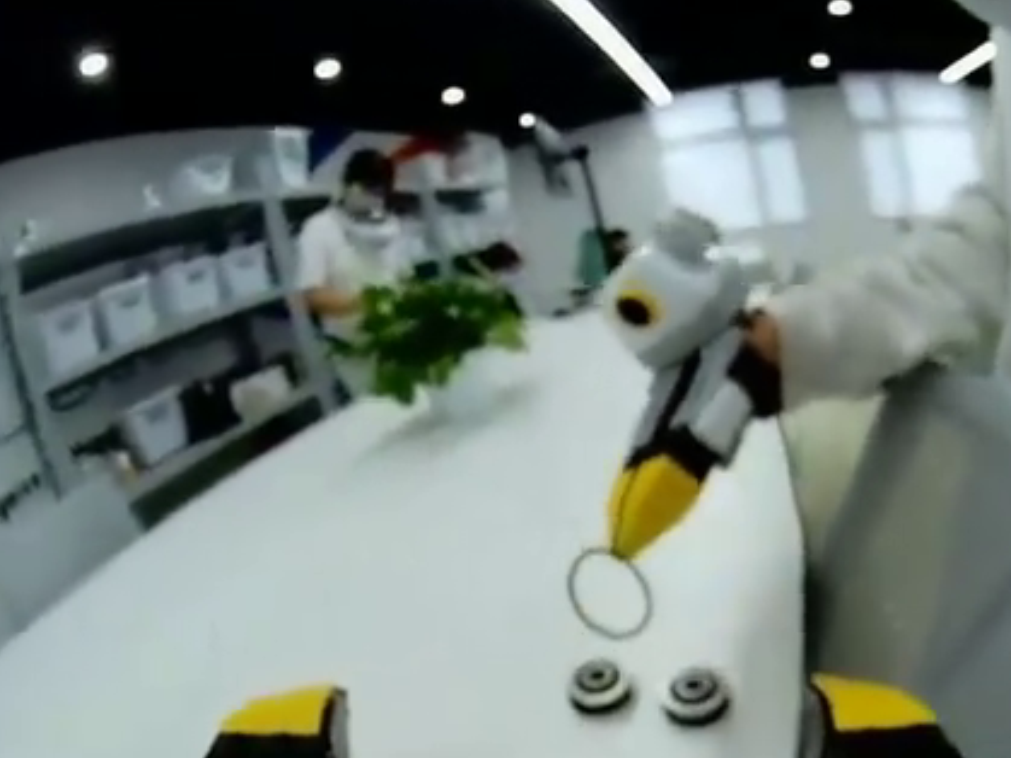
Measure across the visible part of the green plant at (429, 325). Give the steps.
Actual size ≈ 30.0 cm
Edges: (362, 358), (506, 289)
Apparent size = √((506 - 362)² + (358 - 289)²) = 160 px
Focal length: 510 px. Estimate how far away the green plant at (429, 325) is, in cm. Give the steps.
Distance = focal length × actual size / apparent size = 510 × 30.0 / 160 = 95.6 cm
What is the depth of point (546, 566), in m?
0.48
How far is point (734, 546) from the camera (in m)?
0.43
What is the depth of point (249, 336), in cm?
261.8
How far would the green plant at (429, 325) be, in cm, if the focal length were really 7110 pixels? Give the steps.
Distance = focal length × actual size / apparent size = 7110 × 30.0 / 160 = 1333.1 cm
